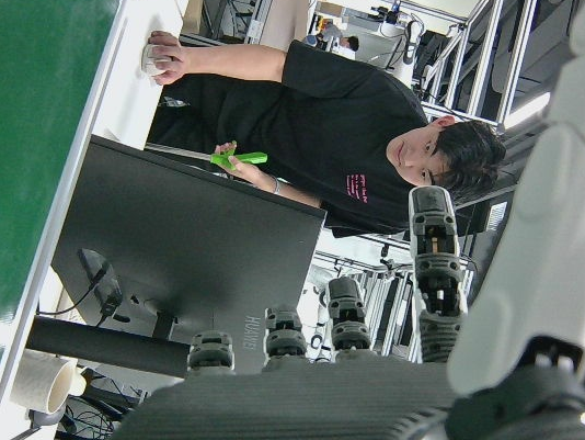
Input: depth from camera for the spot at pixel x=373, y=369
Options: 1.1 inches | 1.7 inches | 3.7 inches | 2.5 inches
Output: 3.7 inches
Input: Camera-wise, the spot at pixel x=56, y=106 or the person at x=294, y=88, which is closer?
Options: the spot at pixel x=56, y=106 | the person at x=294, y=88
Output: the spot at pixel x=56, y=106
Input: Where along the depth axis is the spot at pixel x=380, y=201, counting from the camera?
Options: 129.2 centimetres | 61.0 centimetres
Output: 129.2 centimetres
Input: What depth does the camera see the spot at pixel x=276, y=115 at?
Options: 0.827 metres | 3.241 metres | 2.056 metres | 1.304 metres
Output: 1.304 metres
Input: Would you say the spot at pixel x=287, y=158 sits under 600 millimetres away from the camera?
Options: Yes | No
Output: No
